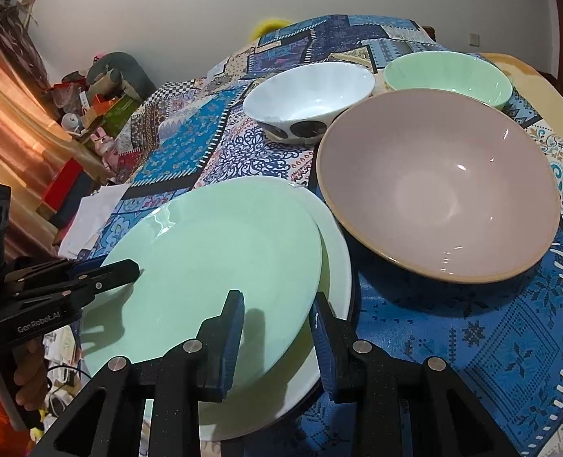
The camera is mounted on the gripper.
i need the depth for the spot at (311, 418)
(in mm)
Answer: approx. 101 mm
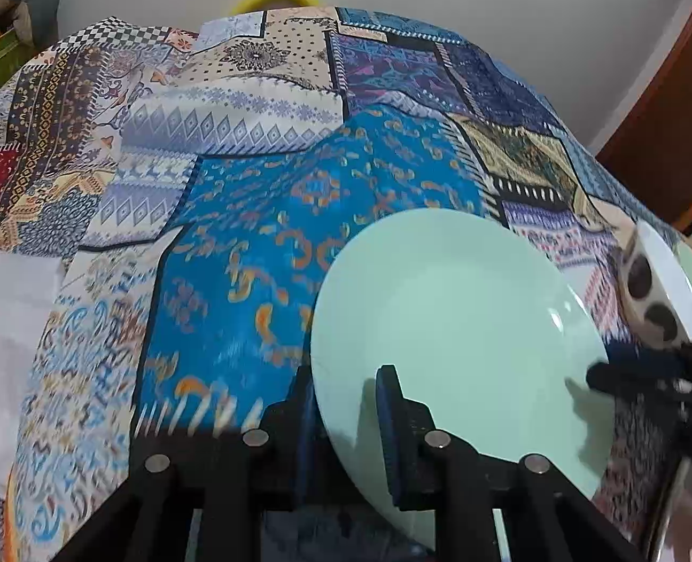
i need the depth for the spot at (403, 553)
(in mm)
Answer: approx. 92 mm
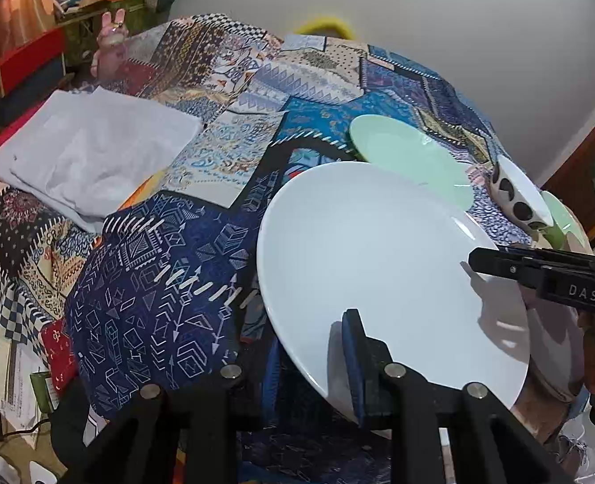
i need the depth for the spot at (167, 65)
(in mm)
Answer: approx. 582 mm
